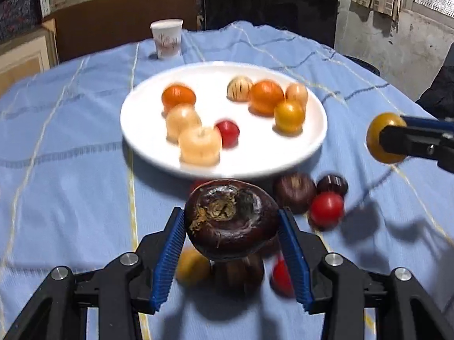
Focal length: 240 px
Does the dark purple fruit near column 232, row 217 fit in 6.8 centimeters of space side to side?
yep
